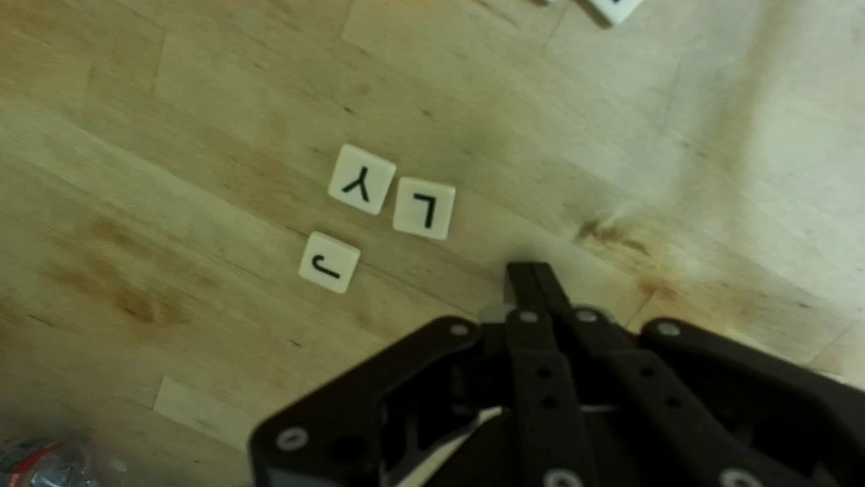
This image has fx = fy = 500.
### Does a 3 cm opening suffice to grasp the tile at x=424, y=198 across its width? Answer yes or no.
Yes.

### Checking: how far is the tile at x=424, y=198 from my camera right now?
164 mm.

